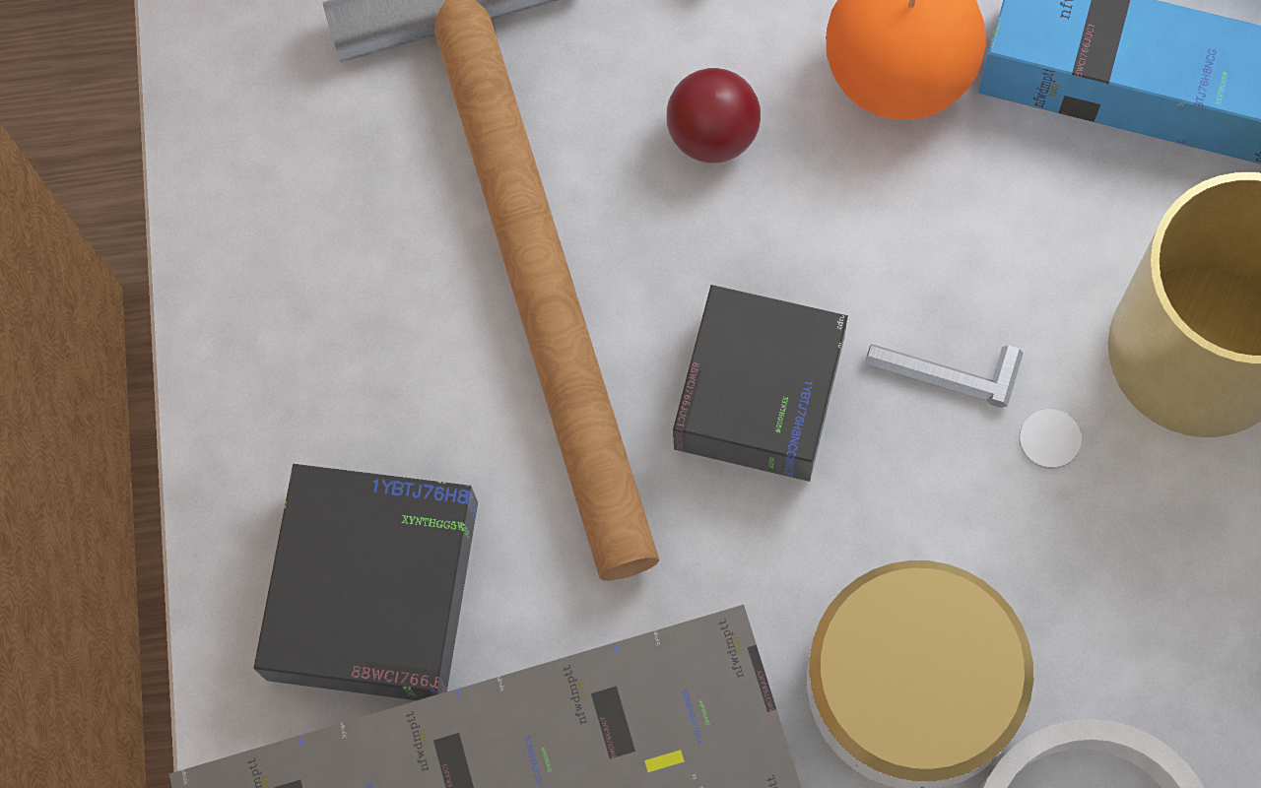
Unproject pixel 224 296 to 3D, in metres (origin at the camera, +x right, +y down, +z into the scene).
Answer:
(-0.172, -0.041, 0.916)

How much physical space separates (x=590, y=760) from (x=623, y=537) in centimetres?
8.9

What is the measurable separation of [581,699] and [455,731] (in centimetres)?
4.9

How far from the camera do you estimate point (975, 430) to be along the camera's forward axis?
2.902ft

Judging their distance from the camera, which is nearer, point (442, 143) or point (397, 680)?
point (397, 680)

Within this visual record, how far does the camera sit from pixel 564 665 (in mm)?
829

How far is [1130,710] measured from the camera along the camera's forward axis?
0.85 meters

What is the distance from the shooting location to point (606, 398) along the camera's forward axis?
87.5cm

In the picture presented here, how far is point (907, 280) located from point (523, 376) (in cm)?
16.5

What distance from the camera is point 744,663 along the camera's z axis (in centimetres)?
82.6

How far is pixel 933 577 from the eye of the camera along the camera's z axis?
83.1 centimetres

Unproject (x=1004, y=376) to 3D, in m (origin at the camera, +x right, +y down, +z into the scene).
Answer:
(0.152, -0.007, 0.883)

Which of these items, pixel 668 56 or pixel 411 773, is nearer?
pixel 411 773

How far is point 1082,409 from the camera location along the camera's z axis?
886mm

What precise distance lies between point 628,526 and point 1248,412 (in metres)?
0.25

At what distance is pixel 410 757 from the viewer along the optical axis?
2.690ft

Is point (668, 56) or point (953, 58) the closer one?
point (953, 58)
